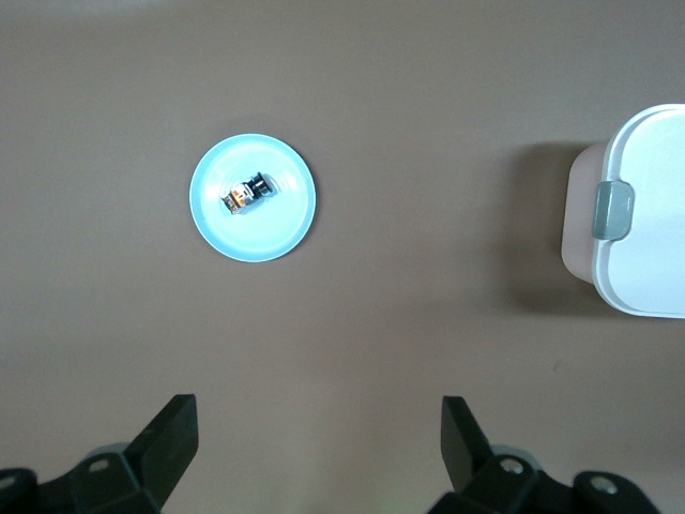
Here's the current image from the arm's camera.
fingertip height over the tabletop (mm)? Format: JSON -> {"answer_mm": 469}
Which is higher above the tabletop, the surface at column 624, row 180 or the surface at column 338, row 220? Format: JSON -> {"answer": "surface at column 624, row 180"}
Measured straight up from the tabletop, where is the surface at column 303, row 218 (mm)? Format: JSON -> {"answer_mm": 15}
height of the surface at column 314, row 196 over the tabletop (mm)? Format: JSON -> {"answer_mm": 15}
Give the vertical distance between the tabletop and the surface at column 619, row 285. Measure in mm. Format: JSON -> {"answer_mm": 155}
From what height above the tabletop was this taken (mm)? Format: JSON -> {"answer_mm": 623}
